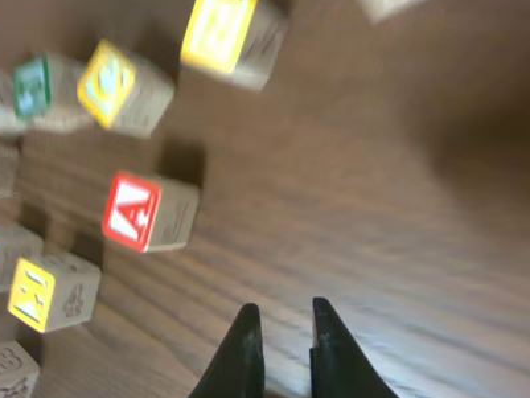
Width of the yellow-faced cube at <56, 278> please.
=> 4.2 centimetres.
the depth at the yellow block at <226, 3>?
=> 17.7 centimetres.
Camera-to-yellow-faced cube at <56, 278> range?
=> 21.4 centimetres.
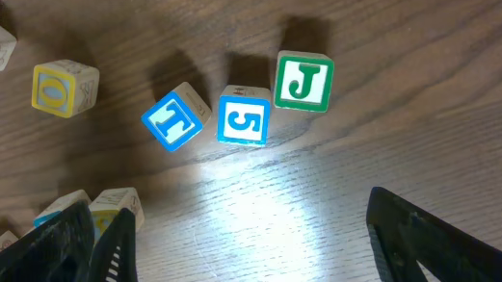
Width of the green block at <305, 69> please.
=> 3.0 centimetres.
the depth at the yellow-faced cube at <66, 80>?
=> 19.9 centimetres.
Camera-to-blue-printed cube at <175, 119> range?
=> 19.3 centimetres.
